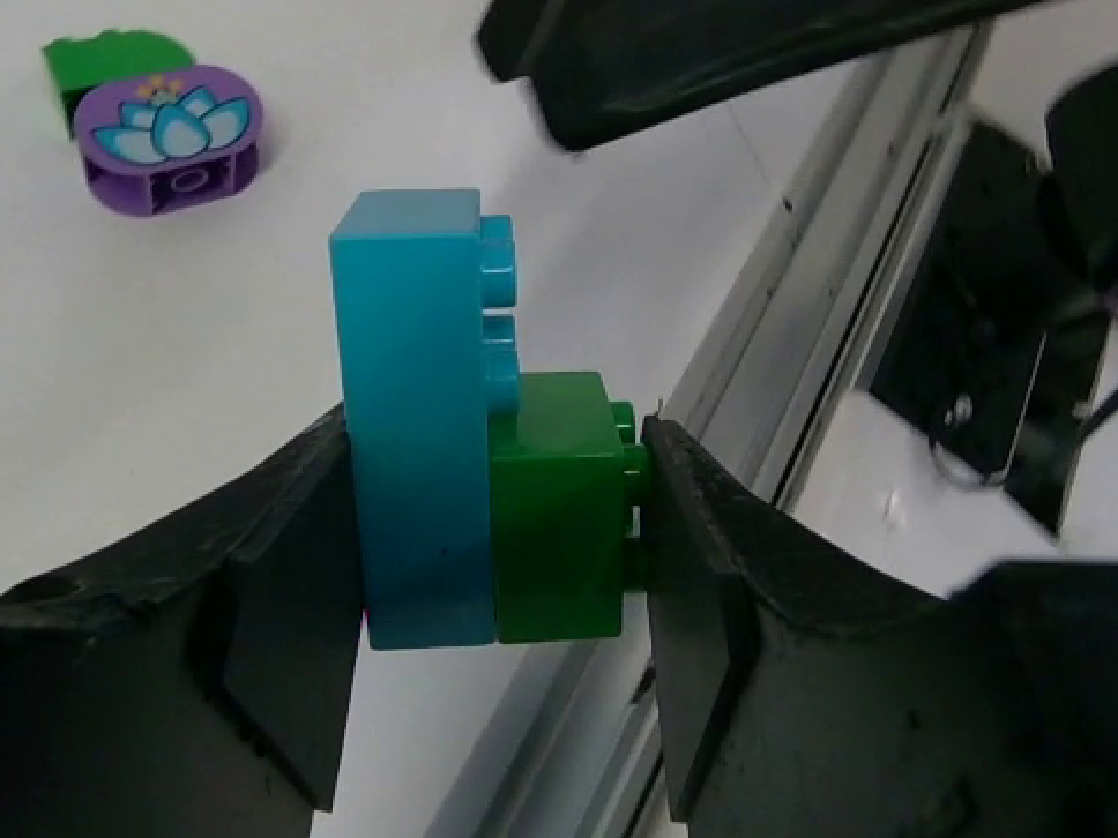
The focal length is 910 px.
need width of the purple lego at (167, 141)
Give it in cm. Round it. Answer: 6 cm
